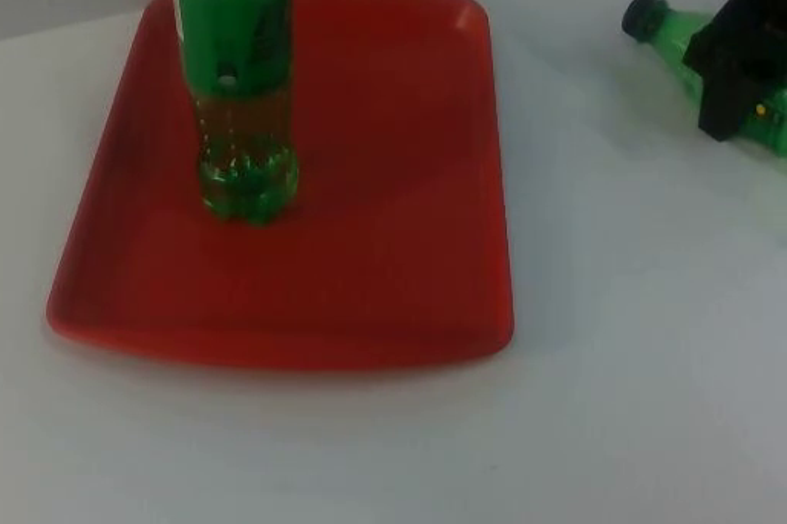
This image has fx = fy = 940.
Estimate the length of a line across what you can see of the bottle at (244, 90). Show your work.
Actual size ≈ 5.4 cm
Edge pixels: (191, 92), (290, 89)
Size in pixels = √((290 - 191)² + (92 - 89)²) = 99 px
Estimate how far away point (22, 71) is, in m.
0.683
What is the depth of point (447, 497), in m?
0.451
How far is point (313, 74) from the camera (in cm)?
67.1
